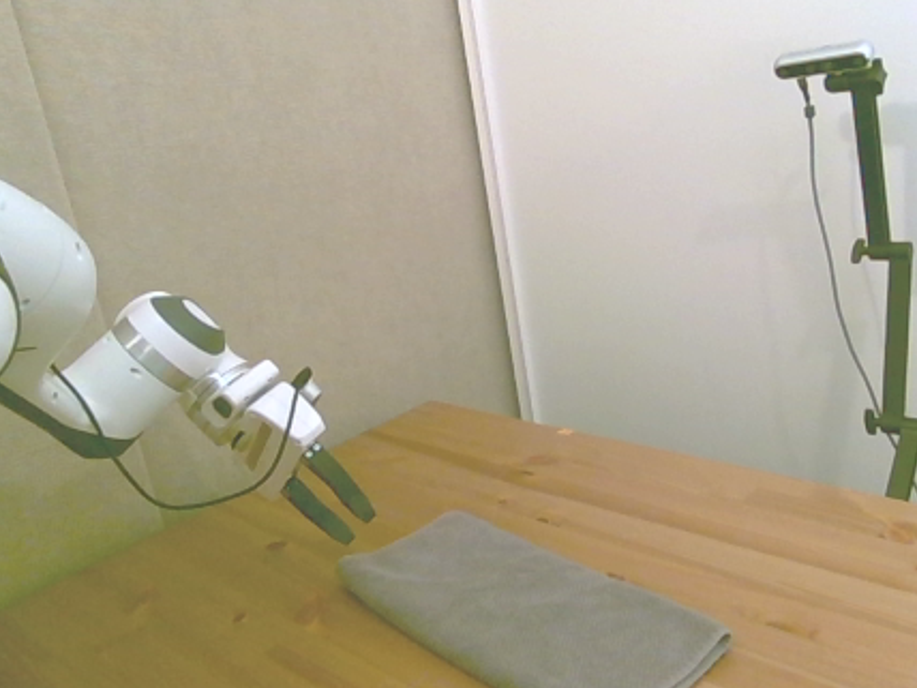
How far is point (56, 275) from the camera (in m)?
0.640
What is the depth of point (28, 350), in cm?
67.3
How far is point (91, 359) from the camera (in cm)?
82.3
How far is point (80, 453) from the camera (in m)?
0.820
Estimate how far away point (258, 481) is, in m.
0.987
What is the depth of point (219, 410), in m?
0.896
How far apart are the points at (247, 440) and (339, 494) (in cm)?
13.0
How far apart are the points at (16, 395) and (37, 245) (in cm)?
16.8
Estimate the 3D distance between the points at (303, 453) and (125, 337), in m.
0.209
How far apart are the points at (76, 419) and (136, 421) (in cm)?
5.6
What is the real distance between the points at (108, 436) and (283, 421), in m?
0.164
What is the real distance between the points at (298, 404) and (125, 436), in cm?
16.7
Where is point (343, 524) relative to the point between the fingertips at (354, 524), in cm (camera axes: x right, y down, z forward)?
-2.1, 0.9, 3.5
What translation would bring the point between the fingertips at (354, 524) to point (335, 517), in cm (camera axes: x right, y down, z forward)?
-3.1, 0.1, 3.5
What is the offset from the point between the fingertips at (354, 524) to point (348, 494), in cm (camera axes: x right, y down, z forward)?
0.3, -4.2, -4.0
